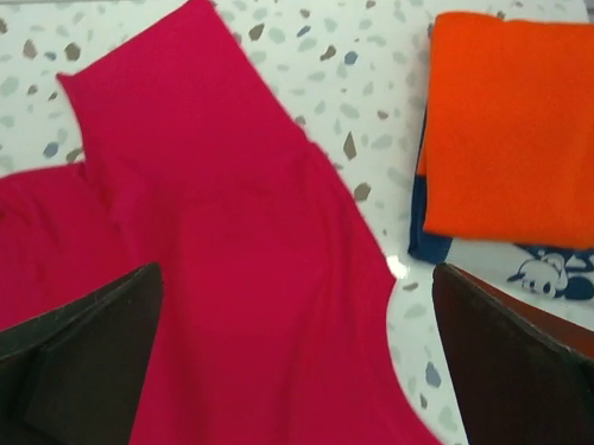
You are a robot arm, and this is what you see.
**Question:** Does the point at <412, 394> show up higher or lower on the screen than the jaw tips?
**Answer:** lower

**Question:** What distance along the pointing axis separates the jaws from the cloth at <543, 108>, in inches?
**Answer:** 9.3

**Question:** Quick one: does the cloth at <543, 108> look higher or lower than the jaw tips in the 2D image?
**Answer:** higher

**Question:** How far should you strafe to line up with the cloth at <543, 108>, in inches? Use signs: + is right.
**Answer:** +8.0

